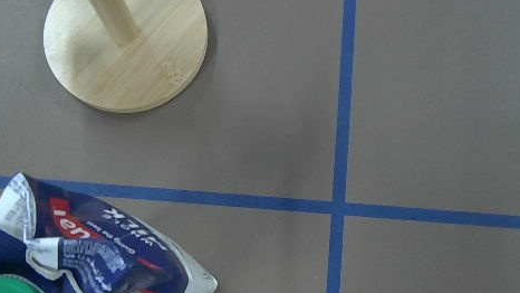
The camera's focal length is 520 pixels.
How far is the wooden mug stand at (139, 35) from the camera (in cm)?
41.3
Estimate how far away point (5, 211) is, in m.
0.193
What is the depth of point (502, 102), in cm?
41.0
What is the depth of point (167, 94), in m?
0.399
